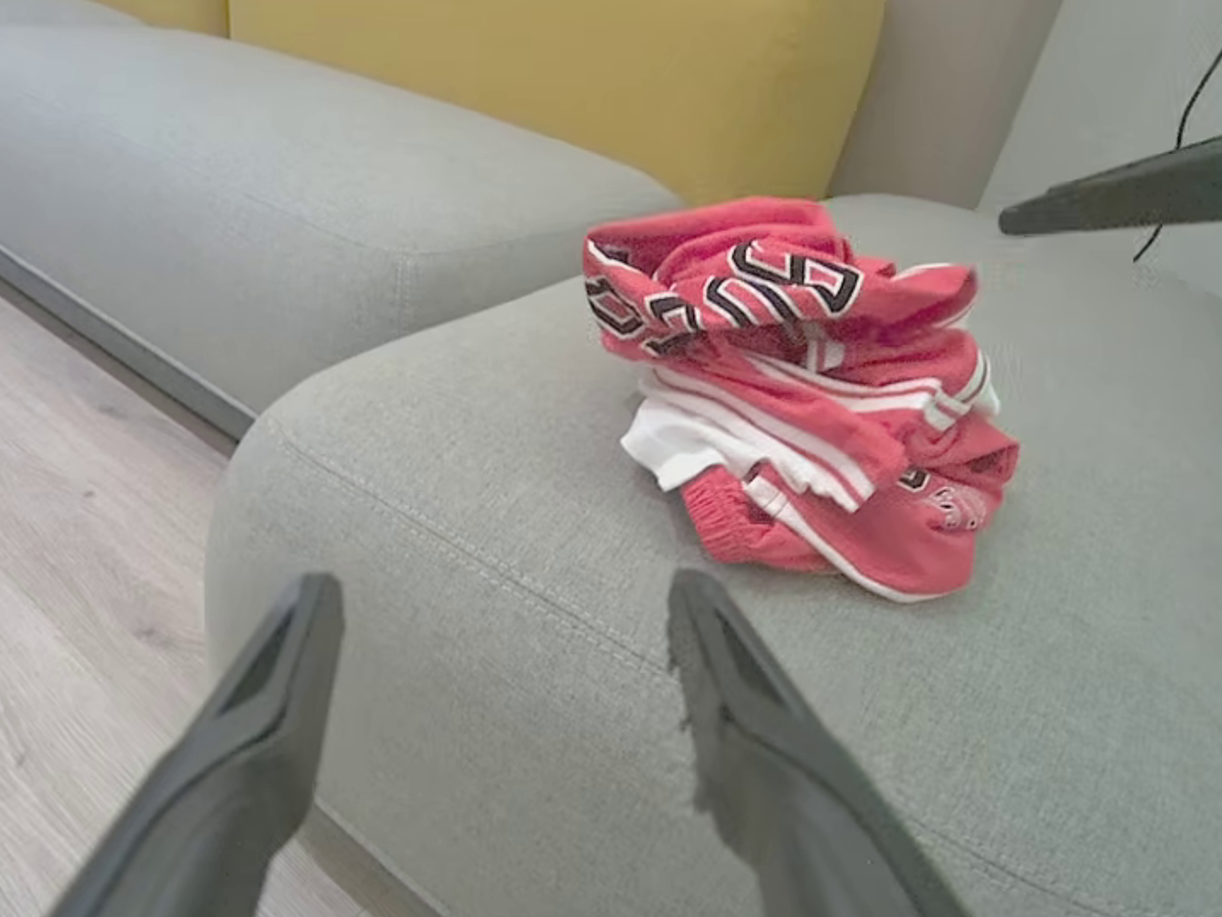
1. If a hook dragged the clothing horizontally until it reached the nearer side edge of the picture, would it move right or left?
right
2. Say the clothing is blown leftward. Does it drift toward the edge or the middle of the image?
the middle
